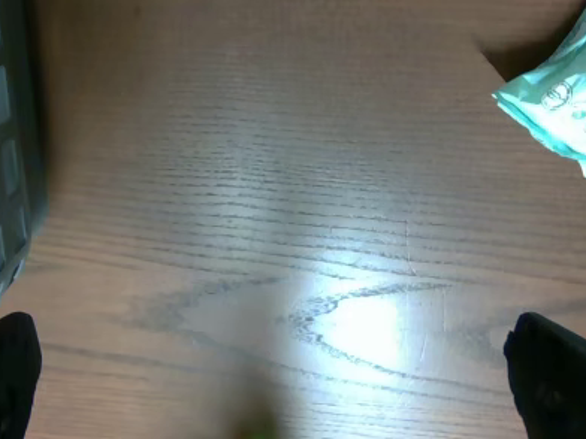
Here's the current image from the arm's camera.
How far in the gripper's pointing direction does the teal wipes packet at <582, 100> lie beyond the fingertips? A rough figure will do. 14 cm
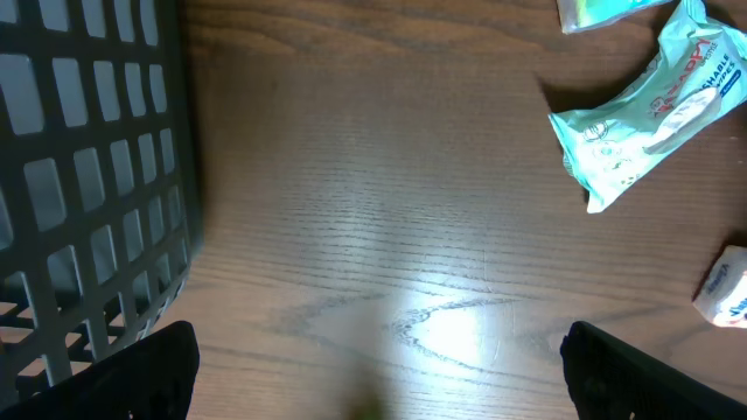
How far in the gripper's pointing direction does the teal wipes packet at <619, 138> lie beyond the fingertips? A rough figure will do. 14 cm
